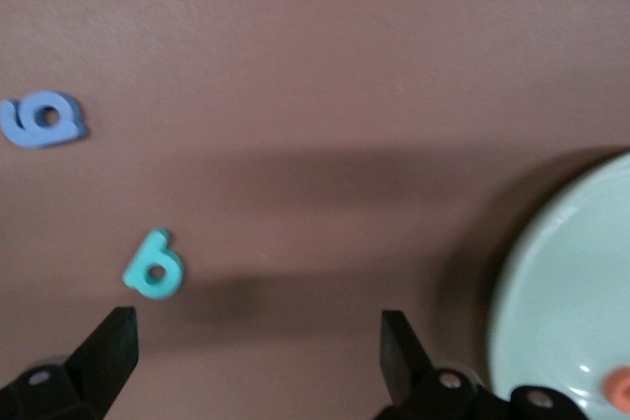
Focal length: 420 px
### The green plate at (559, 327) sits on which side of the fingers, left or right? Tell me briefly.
Right, I think.

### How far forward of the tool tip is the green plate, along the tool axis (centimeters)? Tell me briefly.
It's 5.9 centimetres.

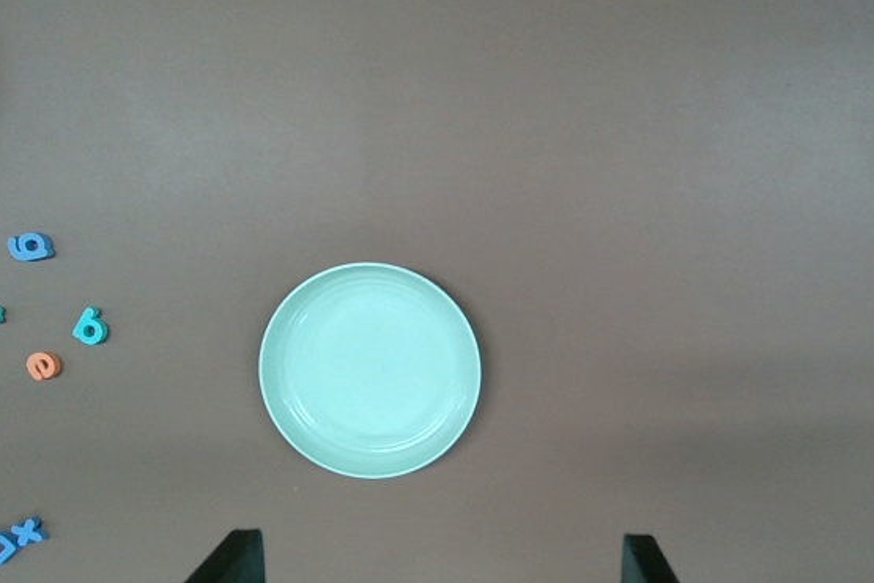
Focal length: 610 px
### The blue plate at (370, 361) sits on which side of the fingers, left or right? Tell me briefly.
Left, I think.

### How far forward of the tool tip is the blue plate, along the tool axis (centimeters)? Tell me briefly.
It's 40.2 centimetres.

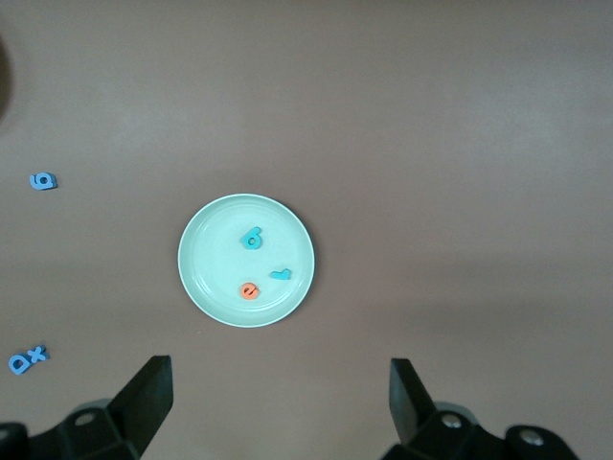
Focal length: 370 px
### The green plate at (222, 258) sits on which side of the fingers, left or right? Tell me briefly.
Left, I think.

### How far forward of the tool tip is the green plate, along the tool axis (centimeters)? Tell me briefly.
It's 39.3 centimetres.

